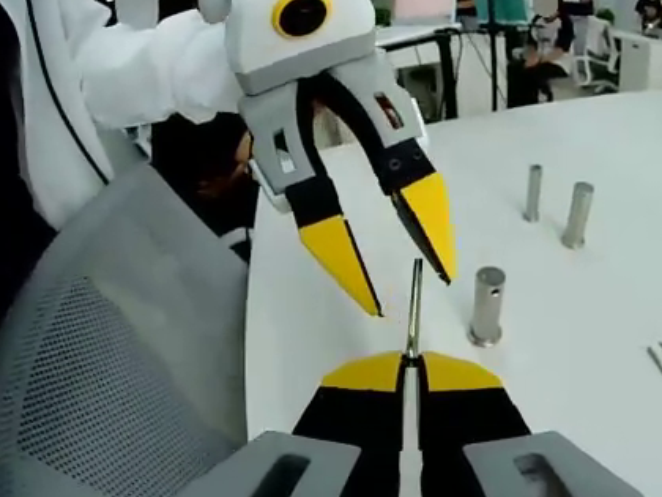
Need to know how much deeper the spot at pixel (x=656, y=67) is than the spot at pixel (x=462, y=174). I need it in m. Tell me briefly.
About 1.13 m further away.
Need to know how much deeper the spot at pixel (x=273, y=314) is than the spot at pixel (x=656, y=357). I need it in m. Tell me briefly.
About 0.16 m further away.
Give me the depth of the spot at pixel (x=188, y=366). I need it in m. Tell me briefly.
Roughly 0.24 m from the viewpoint.
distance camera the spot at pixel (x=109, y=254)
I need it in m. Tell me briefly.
0.23 m or so.
